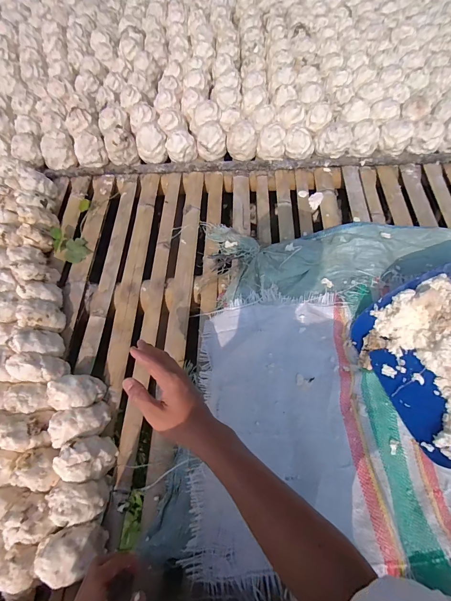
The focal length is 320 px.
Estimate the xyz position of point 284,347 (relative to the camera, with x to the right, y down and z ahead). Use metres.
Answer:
(0.116, 0.092, 0.634)

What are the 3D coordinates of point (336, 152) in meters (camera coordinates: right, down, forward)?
(0.302, -0.403, 0.871)

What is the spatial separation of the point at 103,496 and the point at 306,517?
33.1cm

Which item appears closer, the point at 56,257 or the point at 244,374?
the point at 244,374

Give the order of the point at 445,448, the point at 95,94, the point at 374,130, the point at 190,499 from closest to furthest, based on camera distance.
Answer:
the point at 190,499, the point at 445,448, the point at 374,130, the point at 95,94

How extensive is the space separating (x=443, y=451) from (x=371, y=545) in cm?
19.0

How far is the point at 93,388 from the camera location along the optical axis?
0.581m

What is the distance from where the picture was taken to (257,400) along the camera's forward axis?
584 mm

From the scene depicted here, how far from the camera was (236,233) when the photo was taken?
77.5 cm

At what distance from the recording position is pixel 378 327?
0.634 m

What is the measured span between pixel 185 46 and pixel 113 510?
130.7 cm

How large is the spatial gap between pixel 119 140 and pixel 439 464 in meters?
0.991

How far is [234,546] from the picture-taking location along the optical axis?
18.48 inches

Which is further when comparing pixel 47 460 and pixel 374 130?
pixel 374 130

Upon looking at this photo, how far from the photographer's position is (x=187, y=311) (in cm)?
69.0

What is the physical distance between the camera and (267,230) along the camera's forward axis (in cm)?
80.2

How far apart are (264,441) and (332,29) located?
4.283 feet

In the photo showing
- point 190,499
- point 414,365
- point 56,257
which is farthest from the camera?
point 56,257

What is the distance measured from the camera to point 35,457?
19.55 inches

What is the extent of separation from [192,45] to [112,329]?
1.014m

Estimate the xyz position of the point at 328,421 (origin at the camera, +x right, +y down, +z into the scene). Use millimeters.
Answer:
(181, 212, 562)

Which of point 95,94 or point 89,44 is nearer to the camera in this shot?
point 95,94

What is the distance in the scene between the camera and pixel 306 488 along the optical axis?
0.513m
